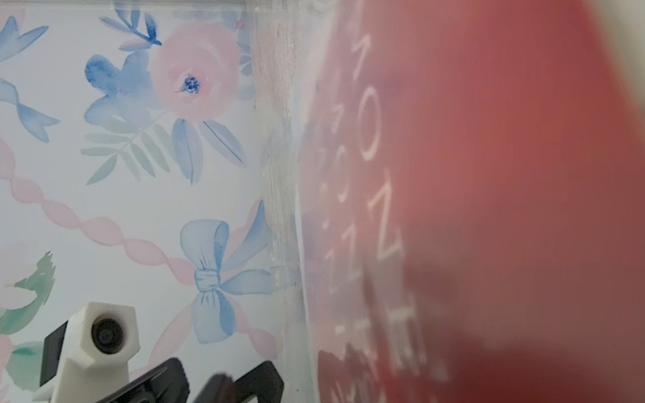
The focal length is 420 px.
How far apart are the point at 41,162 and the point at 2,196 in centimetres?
5.4

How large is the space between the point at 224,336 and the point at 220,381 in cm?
46.6

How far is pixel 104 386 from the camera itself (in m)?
0.24

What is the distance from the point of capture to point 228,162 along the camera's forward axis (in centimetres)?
57.9

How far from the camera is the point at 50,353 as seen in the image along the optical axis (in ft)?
0.81

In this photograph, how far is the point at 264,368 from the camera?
0.698 feet

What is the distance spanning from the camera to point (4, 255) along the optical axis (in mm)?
504

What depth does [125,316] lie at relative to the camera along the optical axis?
26.3cm

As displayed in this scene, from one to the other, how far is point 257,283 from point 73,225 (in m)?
0.23

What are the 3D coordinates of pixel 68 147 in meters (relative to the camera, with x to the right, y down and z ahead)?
(-0.321, -0.066, 0.541)

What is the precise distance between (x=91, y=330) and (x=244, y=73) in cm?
43.8

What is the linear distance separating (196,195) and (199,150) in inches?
2.28

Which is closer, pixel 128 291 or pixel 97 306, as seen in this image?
pixel 97 306

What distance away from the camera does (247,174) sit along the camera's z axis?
1.908 ft

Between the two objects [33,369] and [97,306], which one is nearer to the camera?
[97,306]

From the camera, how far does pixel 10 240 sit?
0.51m

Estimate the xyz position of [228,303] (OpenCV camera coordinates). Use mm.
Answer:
(-116, 115, 544)

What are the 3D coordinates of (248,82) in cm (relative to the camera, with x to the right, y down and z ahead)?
(-10.8, -16.3, 60.8)

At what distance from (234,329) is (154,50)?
371mm

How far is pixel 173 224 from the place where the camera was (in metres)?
0.55
